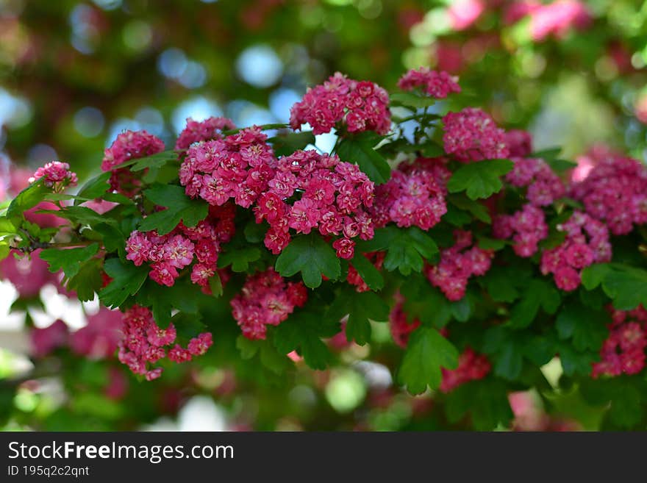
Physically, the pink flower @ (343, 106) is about 4.6 cm in length.
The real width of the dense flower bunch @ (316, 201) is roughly 4.9 cm.
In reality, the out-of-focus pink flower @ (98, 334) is 4.1 cm wide.
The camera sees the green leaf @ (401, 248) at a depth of 48.3 cm.
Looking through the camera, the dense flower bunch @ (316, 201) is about 45.7 cm away.
